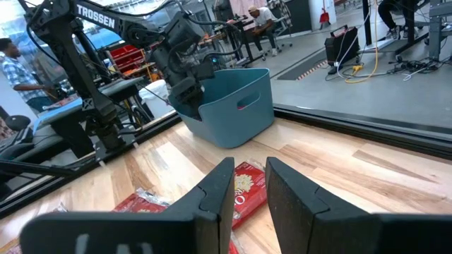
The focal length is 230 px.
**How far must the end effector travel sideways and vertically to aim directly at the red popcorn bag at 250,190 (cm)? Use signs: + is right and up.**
2.1, -14.2

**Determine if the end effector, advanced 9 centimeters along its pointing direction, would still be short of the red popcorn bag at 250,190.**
yes

